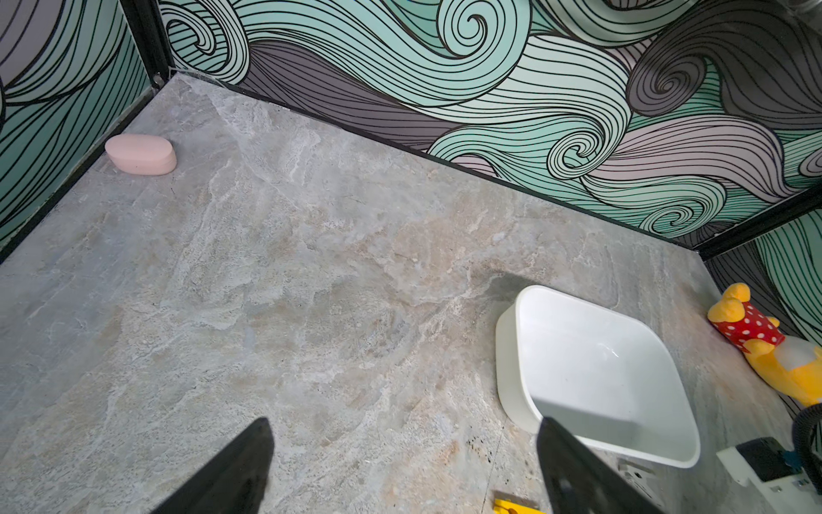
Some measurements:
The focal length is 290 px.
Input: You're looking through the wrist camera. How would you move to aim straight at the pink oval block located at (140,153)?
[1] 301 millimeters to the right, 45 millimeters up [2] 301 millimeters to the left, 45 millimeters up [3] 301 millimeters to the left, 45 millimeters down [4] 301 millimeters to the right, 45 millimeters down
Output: 2
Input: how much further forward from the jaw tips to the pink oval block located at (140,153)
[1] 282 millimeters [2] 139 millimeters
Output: 1
